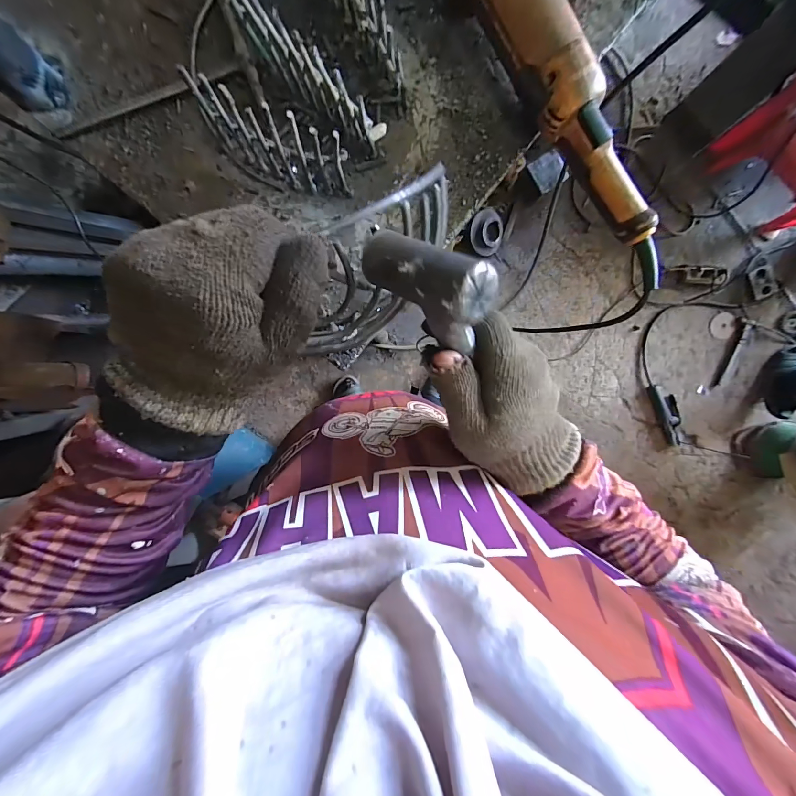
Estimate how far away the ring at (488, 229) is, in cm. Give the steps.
Endpoints: (486, 207), (486, 257)
Actual size ≈ 16.3 cm
Apparent size = 257 - 207 = 50 px
Focal length ≈ 370 px
Depth = focal length × actual size / apparent size = 370 × 16.3 / 50 = 120.6 cm
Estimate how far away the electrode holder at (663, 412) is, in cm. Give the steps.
Endpoints: (657, 386), (677, 446)
Actual size ≈ 22.7 cm
Apparent size = √((677 - 657)² + (446 - 386)²) = 63 px
Depth = focal length × actual size / apparent size = 370 × 22.7 / 63 = 133.3 cm
